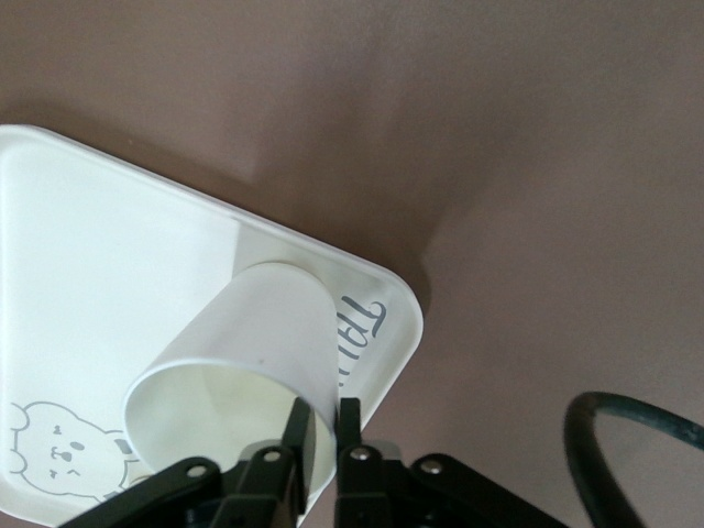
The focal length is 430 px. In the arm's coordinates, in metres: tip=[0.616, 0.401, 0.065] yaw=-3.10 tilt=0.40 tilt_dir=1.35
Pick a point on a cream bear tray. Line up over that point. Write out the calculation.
Cream bear tray: pixel (99, 276)
Going straight down, the gripper lands at: (345, 323)
Offset right in the picture ≈ -0.127 m
Offset up in the picture ≈ 0.022 m
Picture right, in the arm's axes = (cos(yaw), sin(yaw)) = (cos(-3.10), sin(-3.10)) = (-0.999, -0.042)
Picture up, in the arm's axes = (-sin(yaw), cos(yaw)) = (0.042, -0.999)
Move = offset right × picture right + offset up × picture up = -0.127 × (-0.999, -0.042) + 0.022 × (0.042, -0.999) = (0.128, -0.017) m
New position = tip + move = (0.616, 0.401) + (0.128, -0.017) = (0.744, 0.384) m
Length of the move = √(0.128² + (-0.017)²) = 0.129 m
Lined up already (within 0.02 m)? 0.129 ≥ 0.02, so no
